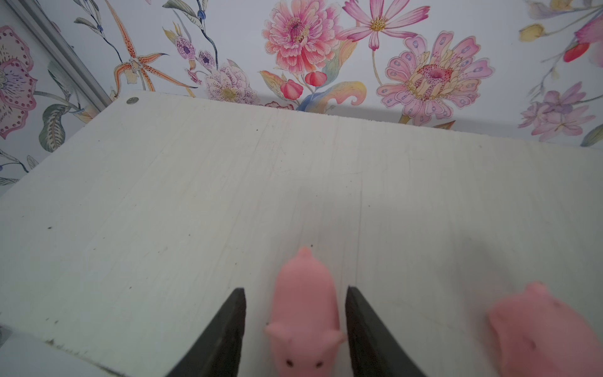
the little pink pig at pixel column 543, row 357 vert. offset from the gripper axis, wrist cam: Down 0.004 m.
the little pink pig at pixel column 543, row 357 L/R of the gripper: Right.
camera range to the little pink pig at pixel column 543, row 357: 0.078 m.
